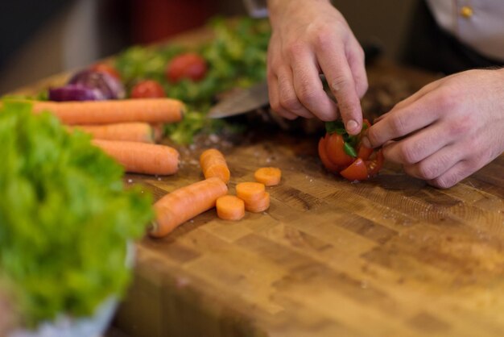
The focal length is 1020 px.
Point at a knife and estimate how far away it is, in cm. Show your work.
Position in the image: (262, 93)
Edge pixels: (207, 114), (379, 52)
Apparent size = sqrt((379 - 207)**2 + (114 - 52)**2) = 183 px
True size ~ 20.6 cm
Distance from the camera = focal length * true size / apparent size = 1020 * 20.6 / 183 = 114.8 cm
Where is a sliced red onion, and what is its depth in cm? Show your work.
Position in the image: (75, 93)
Edge pixels: (49, 93), (103, 94)
Apparent size = sqrt((103 - 49)**2 + (94 - 93)**2) = 54 px
True size ~ 6.1 cm
Distance from the camera = focal length * true size / apparent size = 1020 * 6.1 / 54 = 115.2 cm
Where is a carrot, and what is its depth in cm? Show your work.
Position in the image: (114, 111)
Edge pixels: (34, 110), (182, 111)
Apparent size = sqrt((182 - 34)**2 + (111 - 110)**2) = 148 px
True size ~ 16.2 cm
Distance from the camera = focal length * true size / apparent size = 1020 * 16.2 / 148 = 111.6 cm
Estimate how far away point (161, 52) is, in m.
1.384
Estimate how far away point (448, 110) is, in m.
0.952
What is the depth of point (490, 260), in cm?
91.0
